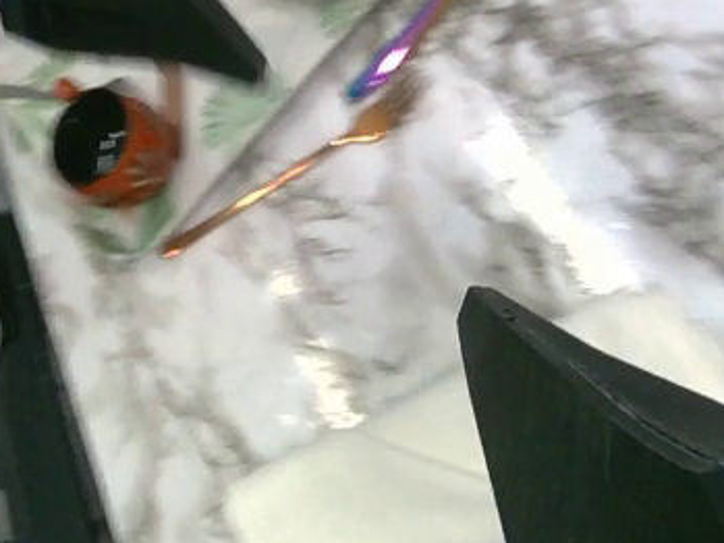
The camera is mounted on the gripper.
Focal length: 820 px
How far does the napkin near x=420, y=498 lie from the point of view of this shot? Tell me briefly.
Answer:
Somewhere near 42.4 cm.
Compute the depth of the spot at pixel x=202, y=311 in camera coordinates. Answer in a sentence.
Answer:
I'd say 53.0 cm.
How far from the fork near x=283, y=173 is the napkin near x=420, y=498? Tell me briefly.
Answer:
About 22.4 cm apart.
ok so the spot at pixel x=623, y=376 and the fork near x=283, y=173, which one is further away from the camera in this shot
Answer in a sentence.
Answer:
I think the fork near x=283, y=173.
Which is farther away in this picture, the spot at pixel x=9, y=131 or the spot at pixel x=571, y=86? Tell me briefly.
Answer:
Looks like the spot at pixel x=9, y=131.
